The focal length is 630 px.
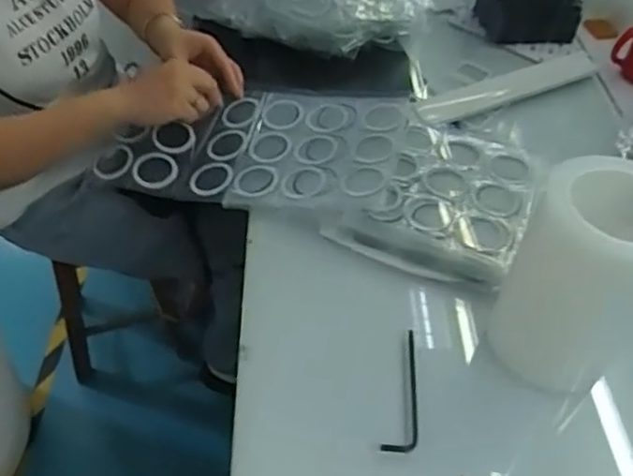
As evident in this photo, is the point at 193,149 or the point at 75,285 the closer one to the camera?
the point at 193,149

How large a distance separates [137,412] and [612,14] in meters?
1.200

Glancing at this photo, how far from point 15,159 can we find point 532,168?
60.7 cm

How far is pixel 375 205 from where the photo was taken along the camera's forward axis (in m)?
0.663

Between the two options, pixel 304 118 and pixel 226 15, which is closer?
pixel 304 118

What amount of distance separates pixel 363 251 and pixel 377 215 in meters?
0.041

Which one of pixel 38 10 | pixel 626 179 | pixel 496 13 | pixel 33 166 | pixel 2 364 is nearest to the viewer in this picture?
pixel 626 179

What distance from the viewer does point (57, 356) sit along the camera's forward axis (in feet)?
4.559

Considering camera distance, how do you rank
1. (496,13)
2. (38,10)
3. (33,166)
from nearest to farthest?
1. (33,166)
2. (38,10)
3. (496,13)

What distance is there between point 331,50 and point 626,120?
40.6cm

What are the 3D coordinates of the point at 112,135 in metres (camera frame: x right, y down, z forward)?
(-0.248, -0.125, 0.762)

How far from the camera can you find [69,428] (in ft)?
4.418

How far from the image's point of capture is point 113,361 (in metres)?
1.449

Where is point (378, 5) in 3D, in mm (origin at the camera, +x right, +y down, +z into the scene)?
(88, -330, 890)

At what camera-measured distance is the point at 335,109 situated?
0.781 m

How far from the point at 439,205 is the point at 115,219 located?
524 millimetres

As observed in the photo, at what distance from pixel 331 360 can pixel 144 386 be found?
86.0 cm

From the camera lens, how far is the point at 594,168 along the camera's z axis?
1.595 feet

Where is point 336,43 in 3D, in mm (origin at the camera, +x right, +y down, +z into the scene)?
(28, -271, 874)

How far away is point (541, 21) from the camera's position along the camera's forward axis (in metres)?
0.915

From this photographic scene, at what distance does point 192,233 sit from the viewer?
0.949 meters

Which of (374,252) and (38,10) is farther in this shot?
(38,10)

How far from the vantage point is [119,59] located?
112.4cm
